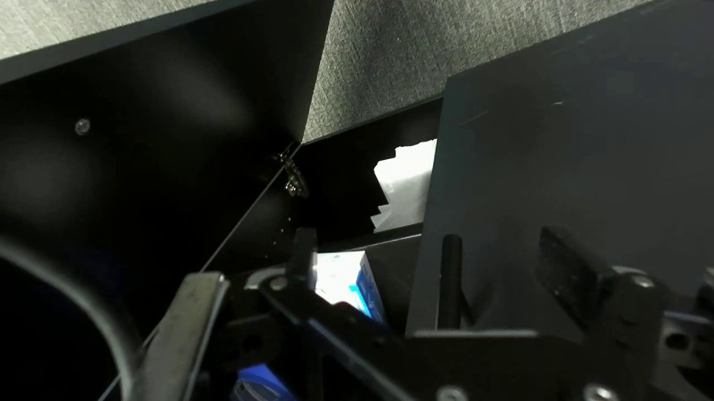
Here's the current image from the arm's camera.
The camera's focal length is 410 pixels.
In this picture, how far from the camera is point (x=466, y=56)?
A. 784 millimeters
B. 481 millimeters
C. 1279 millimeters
A

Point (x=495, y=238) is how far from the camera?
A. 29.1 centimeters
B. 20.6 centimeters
A

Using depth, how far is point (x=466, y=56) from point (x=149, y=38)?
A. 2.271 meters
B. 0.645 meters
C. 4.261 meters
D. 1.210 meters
B

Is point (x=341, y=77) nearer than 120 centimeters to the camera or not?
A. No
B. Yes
B

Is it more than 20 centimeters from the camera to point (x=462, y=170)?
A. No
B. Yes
B

